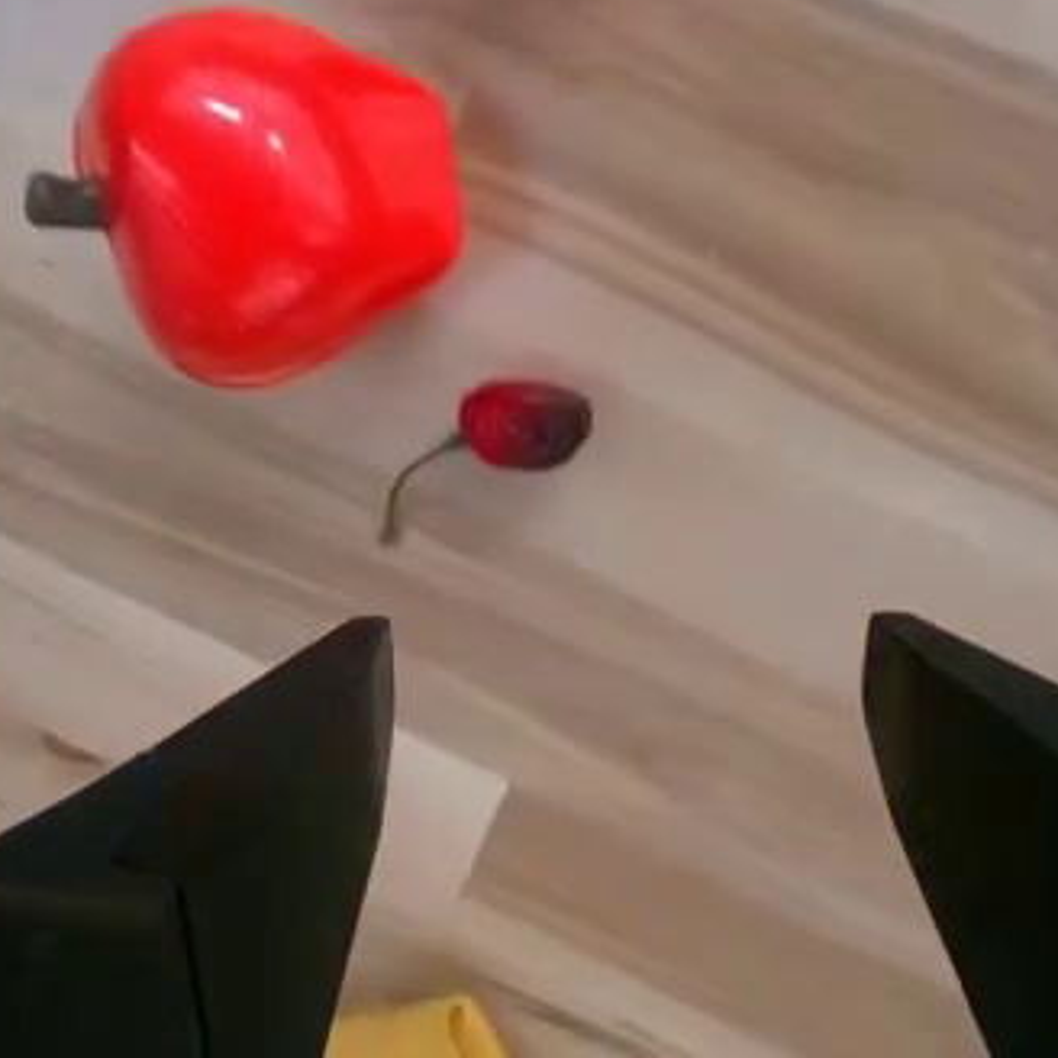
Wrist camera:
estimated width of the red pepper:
2.1 inches
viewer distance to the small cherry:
7.3 inches
